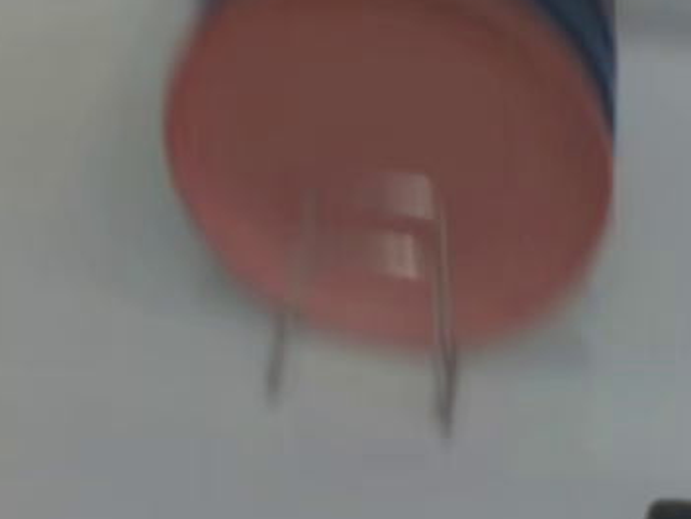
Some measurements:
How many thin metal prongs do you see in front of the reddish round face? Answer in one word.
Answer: Two
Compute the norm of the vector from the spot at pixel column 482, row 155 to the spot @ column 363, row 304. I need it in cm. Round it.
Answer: 10 cm.
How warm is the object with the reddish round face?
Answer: I can't tell its temperature from what I can see.
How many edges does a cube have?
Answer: A cube has 12 edges.
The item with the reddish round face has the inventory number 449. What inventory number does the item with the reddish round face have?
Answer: Its inventory number is 449.
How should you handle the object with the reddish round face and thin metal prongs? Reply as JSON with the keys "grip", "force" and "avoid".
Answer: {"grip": "hold it by its sides", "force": "gentle", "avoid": "bending the thin metal prongs"}
